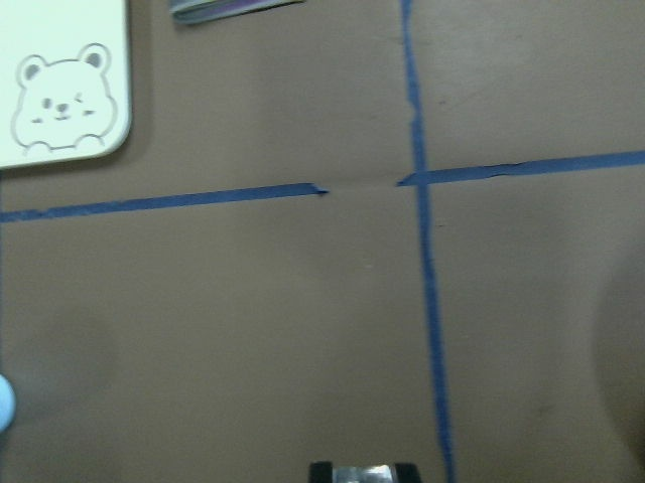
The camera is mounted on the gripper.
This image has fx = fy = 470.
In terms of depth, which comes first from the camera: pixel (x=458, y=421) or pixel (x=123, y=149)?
Pixel (x=458, y=421).
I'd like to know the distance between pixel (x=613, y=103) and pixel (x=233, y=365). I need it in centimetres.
~34.7cm.
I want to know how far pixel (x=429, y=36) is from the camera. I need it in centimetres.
~36.5cm.
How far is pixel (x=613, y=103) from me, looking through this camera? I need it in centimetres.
~33.2cm.
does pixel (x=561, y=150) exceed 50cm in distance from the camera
Nope.
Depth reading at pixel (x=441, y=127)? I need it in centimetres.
~35.7cm.
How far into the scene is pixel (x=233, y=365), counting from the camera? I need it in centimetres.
~37.7cm.
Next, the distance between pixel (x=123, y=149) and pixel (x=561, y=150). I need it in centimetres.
~36.1cm.
